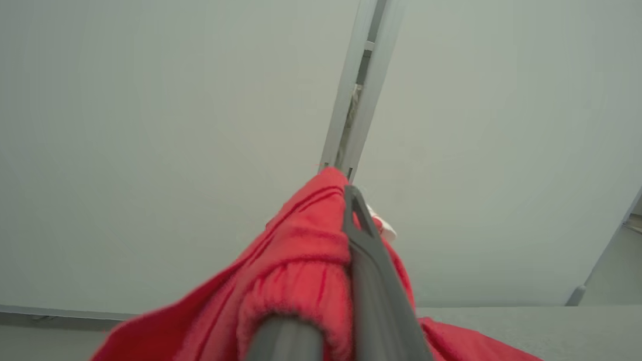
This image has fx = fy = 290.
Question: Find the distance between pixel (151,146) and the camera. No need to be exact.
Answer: About 22 in

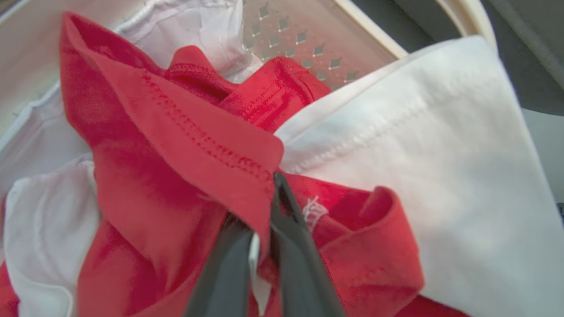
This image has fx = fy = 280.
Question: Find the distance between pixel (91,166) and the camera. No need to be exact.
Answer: About 6 in

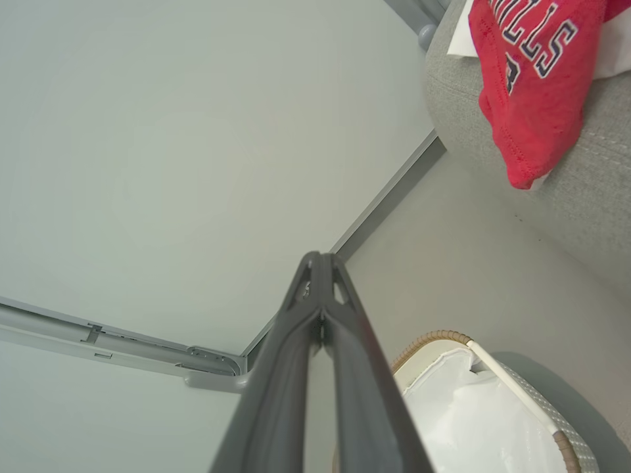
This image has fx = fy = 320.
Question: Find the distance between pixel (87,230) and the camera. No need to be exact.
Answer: About 28 in

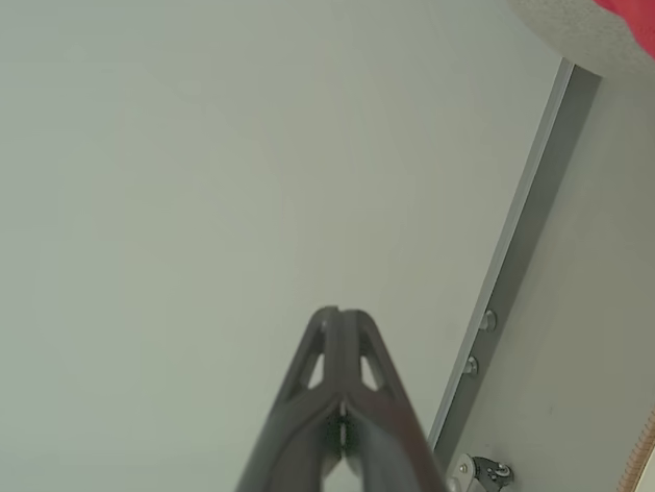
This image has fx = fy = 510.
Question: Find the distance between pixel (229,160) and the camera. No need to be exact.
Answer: About 27 in

